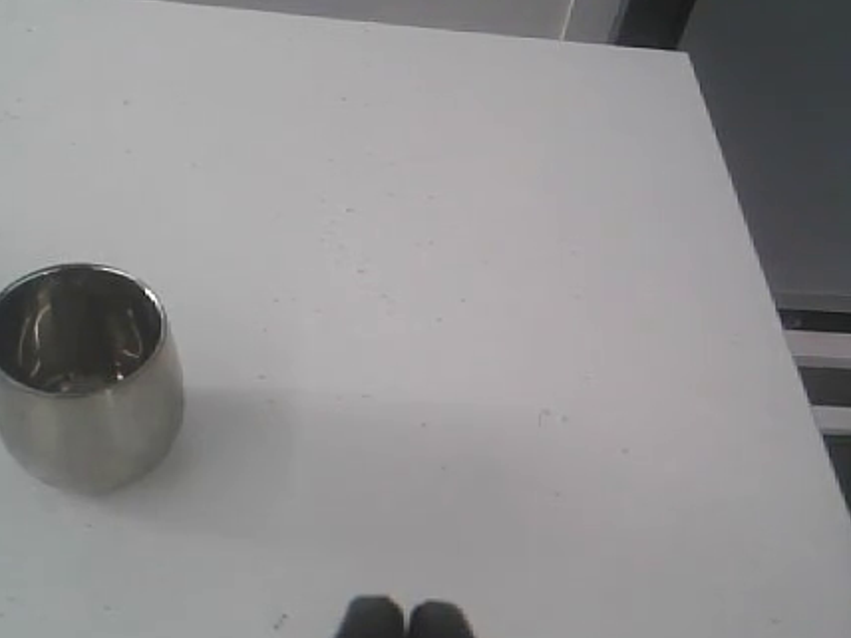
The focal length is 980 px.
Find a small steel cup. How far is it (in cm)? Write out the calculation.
Location: (72, 440)
Edge pixels: (55, 266), (110, 488)
Size in pixels = √((110 - 55)² + (488 - 266)²) = 229 px
Real size ≈ 9.1 cm
Distance from the camera = focal length · real size / size in pixels = 980 · 9.1 / 229 = 38.9 cm
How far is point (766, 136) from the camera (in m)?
1.12
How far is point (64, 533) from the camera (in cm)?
40.6
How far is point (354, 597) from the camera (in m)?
0.40
